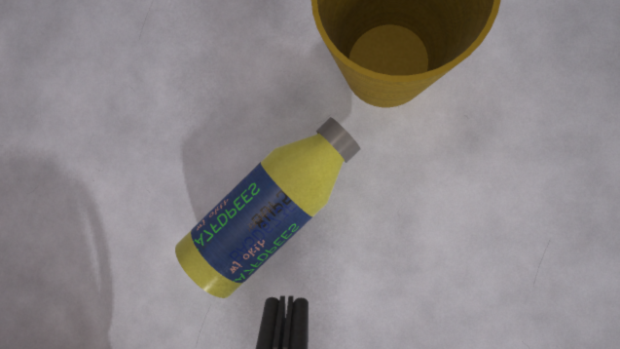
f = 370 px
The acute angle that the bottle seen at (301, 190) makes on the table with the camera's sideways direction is 43 degrees.
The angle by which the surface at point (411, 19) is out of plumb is 8 degrees.
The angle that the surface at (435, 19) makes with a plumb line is 8 degrees.
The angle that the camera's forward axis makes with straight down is 9 degrees.
